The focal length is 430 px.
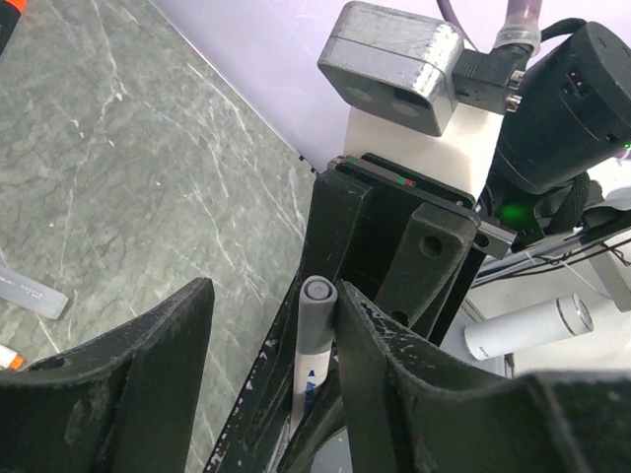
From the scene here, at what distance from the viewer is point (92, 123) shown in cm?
45.9

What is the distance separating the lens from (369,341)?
0.092 m

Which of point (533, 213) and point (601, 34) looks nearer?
point (601, 34)

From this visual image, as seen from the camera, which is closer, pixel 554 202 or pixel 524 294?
pixel 554 202

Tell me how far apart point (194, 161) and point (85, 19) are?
224 millimetres

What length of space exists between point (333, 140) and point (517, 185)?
558 millimetres

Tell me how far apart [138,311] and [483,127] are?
14.18 inches

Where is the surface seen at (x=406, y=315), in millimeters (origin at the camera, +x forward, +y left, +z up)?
(162, -34, -30)

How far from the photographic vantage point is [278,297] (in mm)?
545

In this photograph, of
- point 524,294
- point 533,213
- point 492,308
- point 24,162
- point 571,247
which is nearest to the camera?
point 533,213

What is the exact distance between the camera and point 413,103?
0.135 meters

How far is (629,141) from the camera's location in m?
0.182

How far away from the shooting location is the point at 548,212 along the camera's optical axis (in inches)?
10.06

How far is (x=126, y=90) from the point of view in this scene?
517mm

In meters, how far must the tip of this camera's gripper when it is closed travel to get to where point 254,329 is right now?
0.363

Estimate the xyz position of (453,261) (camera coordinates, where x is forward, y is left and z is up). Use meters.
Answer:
(0.150, -0.047, -0.009)

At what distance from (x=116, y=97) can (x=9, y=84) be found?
11.5 cm

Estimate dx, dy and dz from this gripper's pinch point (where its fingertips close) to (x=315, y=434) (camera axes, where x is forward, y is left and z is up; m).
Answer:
(0.016, -0.015, -0.058)

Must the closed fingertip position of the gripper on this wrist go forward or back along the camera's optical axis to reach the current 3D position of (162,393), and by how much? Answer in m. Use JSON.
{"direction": "back", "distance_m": 0.059}

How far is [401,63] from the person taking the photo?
12.7 centimetres

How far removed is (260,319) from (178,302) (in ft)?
1.321

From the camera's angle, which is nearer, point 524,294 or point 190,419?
point 190,419

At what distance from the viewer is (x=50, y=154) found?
1.342ft

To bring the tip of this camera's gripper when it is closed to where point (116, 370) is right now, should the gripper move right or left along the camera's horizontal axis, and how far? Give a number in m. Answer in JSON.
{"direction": "left", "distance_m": 0.019}

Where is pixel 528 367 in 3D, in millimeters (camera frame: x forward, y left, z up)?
(1066, -521, -320)

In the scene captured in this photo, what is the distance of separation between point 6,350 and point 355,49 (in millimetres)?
335

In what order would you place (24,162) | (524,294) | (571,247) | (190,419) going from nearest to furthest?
(190,419), (24,162), (571,247), (524,294)
